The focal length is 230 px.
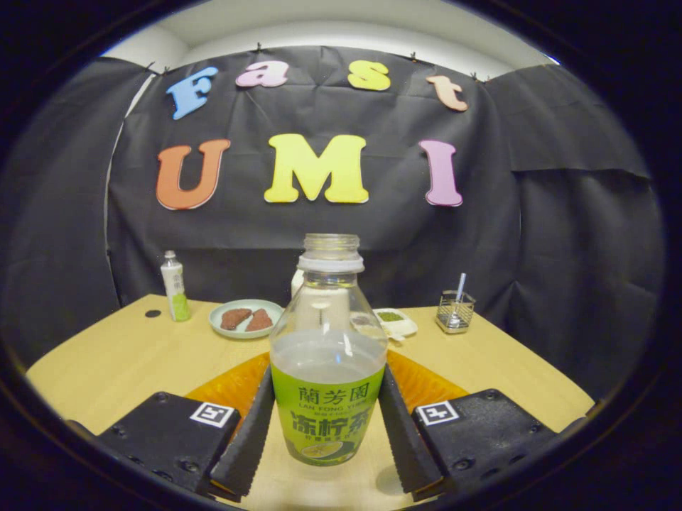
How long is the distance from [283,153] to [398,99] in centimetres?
56.5

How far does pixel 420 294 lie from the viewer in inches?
30.34

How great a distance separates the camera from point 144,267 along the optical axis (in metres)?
0.647

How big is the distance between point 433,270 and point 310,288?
0.743m

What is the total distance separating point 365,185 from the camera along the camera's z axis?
2.375 ft

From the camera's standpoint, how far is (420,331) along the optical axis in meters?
0.543

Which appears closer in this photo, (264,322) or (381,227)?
(264,322)

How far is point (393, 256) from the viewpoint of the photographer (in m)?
0.746

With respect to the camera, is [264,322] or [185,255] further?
[185,255]

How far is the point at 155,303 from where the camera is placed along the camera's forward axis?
0.578 meters

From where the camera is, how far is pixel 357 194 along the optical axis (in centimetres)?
72.2

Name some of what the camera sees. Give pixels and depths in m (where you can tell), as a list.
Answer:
- table [110,361]
- plate [247,319]: 0.552 m
- small tube [174,286]: 0.472 m
- orange coaster [219,389]: 0.083 m
- wire holder [455,311]

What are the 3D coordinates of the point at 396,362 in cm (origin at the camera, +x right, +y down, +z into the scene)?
(3.4, 7.3, 12.0)

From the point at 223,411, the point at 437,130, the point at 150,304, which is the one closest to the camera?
the point at 223,411

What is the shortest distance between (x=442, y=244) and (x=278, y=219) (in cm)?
56.7

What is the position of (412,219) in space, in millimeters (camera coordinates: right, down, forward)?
(242, -139, 740)

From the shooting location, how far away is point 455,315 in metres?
0.518

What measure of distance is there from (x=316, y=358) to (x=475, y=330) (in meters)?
0.602
